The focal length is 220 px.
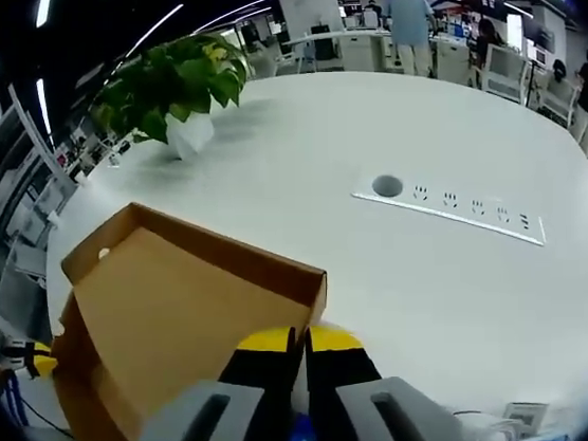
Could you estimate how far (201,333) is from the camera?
0.469ft

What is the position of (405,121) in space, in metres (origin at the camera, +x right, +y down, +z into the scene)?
(0.216, -0.197, 0.366)

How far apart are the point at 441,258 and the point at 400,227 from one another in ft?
0.19

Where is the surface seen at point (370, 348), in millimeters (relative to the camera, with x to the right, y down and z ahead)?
(66, 110, 162)

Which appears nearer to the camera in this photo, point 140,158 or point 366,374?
point 366,374

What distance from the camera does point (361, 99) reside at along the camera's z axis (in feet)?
1.51

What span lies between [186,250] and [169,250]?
0.092 feet

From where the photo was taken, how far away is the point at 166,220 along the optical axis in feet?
0.71

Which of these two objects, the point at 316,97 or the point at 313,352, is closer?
the point at 313,352

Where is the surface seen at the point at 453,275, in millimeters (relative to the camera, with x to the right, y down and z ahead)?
(159, 54, 177)

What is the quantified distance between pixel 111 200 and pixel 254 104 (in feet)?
1.73

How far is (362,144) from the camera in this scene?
13.49 inches

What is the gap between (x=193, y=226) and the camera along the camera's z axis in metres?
0.19

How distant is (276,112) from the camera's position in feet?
1.67

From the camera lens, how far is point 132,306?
0.540 ft

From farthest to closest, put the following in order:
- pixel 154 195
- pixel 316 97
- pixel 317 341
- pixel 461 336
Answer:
pixel 316 97, pixel 154 195, pixel 461 336, pixel 317 341

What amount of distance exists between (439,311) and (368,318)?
0.229 feet

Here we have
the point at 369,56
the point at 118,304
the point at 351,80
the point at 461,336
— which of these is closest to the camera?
the point at 461,336

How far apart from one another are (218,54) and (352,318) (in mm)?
526

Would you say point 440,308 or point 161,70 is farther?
point 161,70

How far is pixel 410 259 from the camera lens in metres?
0.20

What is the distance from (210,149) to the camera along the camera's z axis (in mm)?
471

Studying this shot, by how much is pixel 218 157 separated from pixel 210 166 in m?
0.03
